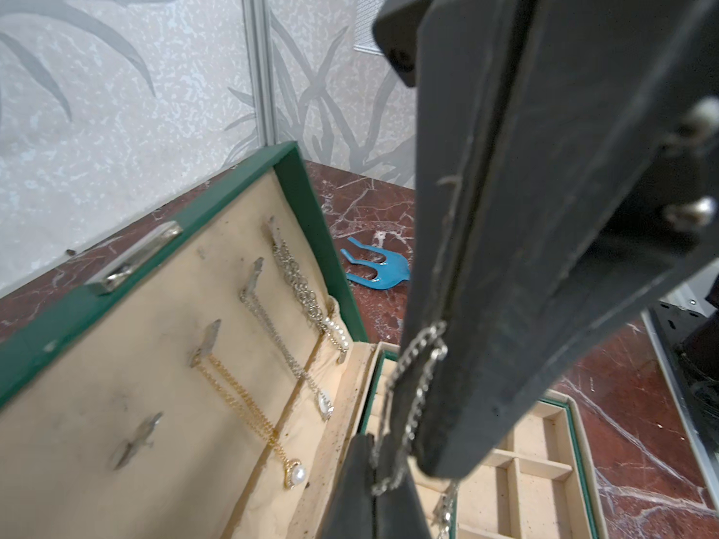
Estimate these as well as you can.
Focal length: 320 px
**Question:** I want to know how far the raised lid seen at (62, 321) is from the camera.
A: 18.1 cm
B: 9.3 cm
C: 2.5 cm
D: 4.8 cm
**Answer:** B: 9.3 cm

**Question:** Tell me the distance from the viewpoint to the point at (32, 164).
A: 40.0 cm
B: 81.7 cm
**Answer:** A: 40.0 cm

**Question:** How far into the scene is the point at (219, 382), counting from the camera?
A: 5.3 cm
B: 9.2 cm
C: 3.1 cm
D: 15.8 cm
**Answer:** D: 15.8 cm

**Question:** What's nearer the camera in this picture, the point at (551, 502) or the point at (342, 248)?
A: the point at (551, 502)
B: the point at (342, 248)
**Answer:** A: the point at (551, 502)

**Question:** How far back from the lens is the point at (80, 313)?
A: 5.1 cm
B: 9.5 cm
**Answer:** B: 9.5 cm

